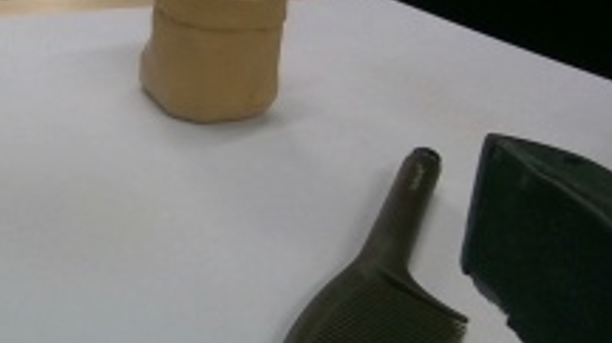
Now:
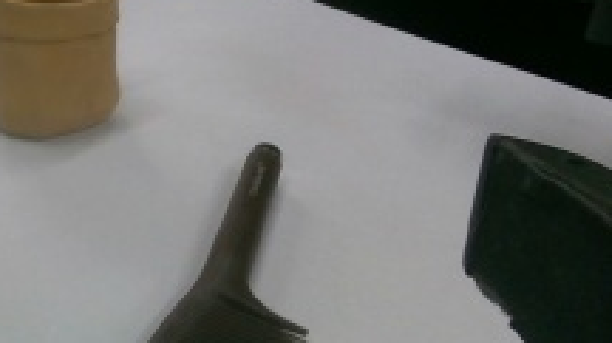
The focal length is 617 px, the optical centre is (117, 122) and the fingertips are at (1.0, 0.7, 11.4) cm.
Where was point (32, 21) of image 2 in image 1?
[210, 10]
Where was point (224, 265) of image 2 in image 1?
[385, 247]
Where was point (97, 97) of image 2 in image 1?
[258, 90]
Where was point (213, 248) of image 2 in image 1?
[372, 233]
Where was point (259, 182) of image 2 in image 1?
[418, 181]
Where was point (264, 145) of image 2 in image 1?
[424, 150]
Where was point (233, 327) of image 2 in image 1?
[394, 305]
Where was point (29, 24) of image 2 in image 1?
[207, 12]
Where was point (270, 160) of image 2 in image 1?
[429, 163]
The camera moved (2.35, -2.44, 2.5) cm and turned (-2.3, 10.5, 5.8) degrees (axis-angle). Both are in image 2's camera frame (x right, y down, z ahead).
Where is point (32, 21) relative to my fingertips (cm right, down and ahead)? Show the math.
Match in image 1: (210, 10)
Lens distortion: small
With the camera's turn undone = (210, 10) rotated by (2.3, -10.5, -5.8) degrees = (84, -18)
Parallax in x = 84 - 32 = 52 px
Pixels from centre = 84 - 117 = -33 px
Depth = (focal length × move right - pixels from centre × move ahead) / parallax = (617 × 2.35 - (-33) × 2.5) / 52 = (1449.95 - (-82.5)) / 52 = 1532.45 / 52 = 29.5 cm
Right of the camera = (x - centre x) × depth / focal length = (32 - 117) × 29.5 / 617 = -4.1 cm
Down from the camera = (y - centre y) × depth / focal length = (21 - 122) × 29.5 / 617 = -4.8 cm
Offset = (right, down, depth) - fingertips = (-4.1, -4.8, 29.5) - (1.0, 0.7, 11.4) = (-5.1, -5.5, 18.1) cm
Would the fingertips close on that exact spot? no
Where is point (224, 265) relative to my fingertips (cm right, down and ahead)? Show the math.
Match in image 1: (385, 247)
Lens distortion: small
With the camera's turn undone = (385, 247) rotated by (2.3, -10.5, -5.8) degrees = (267, 194)
Parallax in y = 194 - 265 = -71 px
Pixels from centre = 194 - 122 = 72 px
Depth = (focal length × move down - pixels from centre × move ahead) / parallax = (617 × (-2.44) - 72 × 2.5) / (-71) = (-1505.48 - 180) / (-71) = -1685.48 / (-71) = 23.7 cm
Right of the camera = (x - centre x) × depth / focal length = (224 - 117) × 23.7 / 617 = 4.1 cm
Down from the camera = (y - centre y) × depth / focal length = (265 - 122) × 23.7 / 617 = 5.5 cm
Offset = (right, down, depth) - fingertips = (4.1, 5.5, 23.7) - (1.0, 0.7, 11.4) = (3.1, 4.8, 12.3) cm
Would the fingertips close on that exact spot? no
